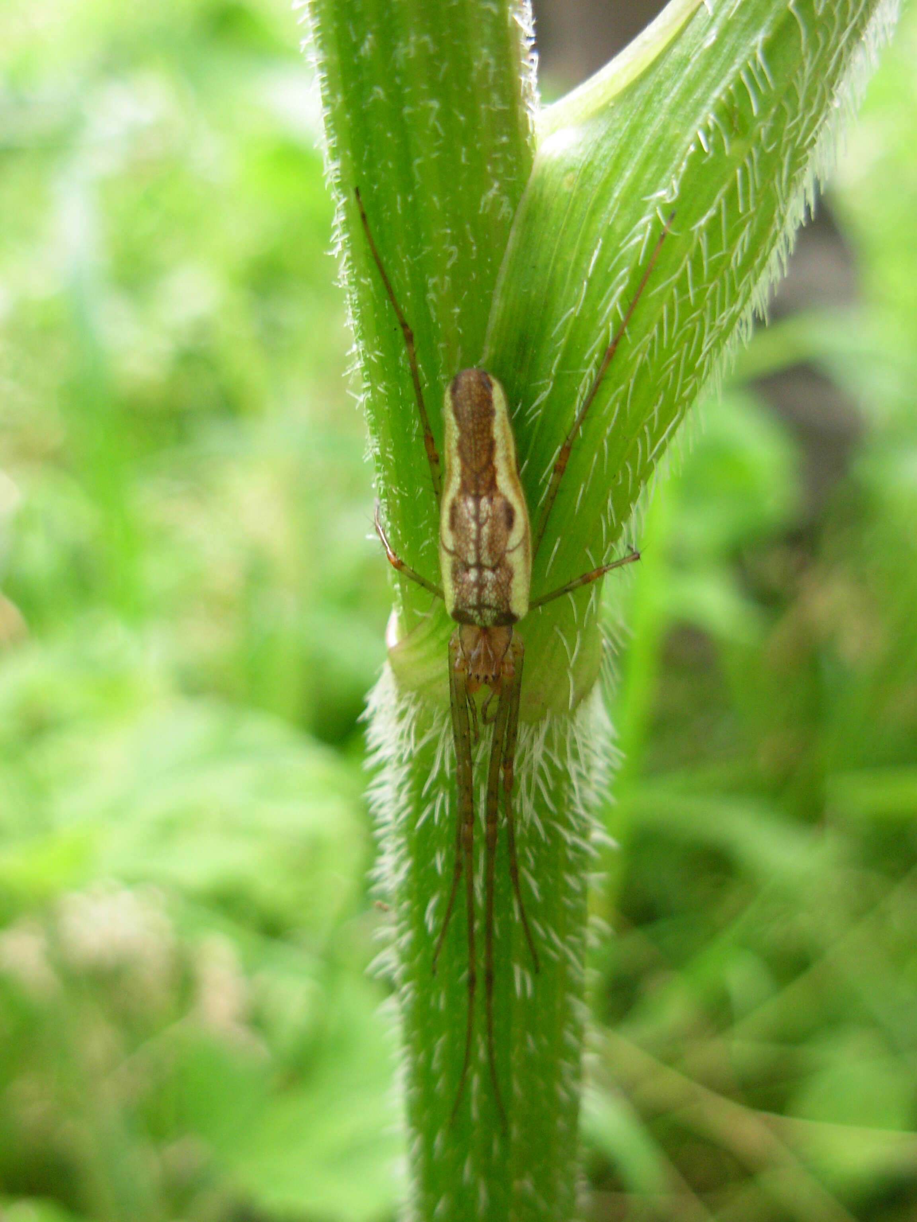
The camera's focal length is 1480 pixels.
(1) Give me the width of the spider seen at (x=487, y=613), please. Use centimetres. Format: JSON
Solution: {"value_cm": 0.8}
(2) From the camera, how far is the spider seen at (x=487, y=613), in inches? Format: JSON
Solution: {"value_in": 2.1}
